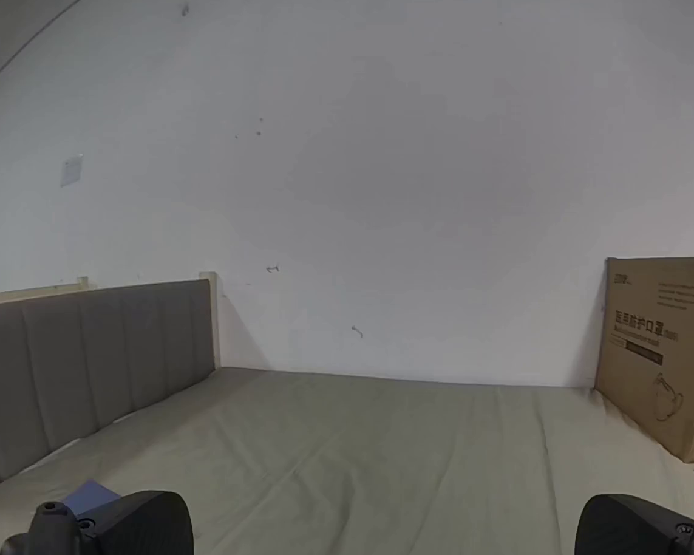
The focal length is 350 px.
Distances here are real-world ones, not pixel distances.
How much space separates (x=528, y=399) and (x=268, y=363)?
0.96m

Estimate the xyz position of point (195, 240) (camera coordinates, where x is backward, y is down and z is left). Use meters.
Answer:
(-1.360, -0.168, 0.627)

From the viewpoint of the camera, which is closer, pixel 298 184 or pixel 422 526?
pixel 422 526

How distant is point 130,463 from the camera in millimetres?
564

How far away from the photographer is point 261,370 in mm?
1285

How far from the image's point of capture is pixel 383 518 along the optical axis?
445 millimetres

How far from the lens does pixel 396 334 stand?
3.930 ft

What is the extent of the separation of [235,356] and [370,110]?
1083 millimetres

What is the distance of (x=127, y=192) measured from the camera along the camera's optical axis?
1.44m

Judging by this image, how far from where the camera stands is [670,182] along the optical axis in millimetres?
944

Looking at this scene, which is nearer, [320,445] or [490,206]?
[320,445]

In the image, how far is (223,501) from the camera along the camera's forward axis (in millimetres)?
481

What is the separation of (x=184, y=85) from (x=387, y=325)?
1426 millimetres

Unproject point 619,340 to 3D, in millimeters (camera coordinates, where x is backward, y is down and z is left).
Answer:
(-890, 179, -901)

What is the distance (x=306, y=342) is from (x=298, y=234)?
0.40 meters

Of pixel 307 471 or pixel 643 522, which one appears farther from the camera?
pixel 307 471

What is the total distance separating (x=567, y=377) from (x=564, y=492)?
0.74 metres

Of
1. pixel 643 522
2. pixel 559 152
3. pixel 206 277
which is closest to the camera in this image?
pixel 643 522

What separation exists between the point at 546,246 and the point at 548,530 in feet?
3.15

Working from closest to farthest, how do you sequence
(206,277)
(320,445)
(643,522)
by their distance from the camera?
(643,522), (320,445), (206,277)

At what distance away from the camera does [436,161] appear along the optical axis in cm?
115.7

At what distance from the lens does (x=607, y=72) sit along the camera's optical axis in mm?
989

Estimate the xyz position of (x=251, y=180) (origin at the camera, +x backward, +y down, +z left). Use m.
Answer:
(-1.303, -0.383, 0.374)
